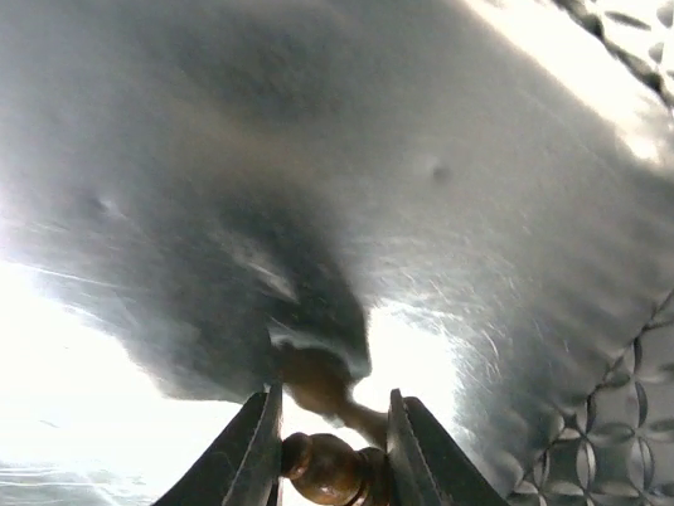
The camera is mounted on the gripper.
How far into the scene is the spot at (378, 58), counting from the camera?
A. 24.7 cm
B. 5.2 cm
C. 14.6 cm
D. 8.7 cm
D.
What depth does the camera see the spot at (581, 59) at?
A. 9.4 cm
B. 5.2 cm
A.
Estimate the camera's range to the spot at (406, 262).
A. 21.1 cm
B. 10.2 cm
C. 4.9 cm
B.
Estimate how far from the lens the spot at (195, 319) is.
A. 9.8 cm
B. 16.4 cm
A.
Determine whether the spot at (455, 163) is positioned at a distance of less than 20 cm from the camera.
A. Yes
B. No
A.
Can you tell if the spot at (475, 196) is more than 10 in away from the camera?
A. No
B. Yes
A.
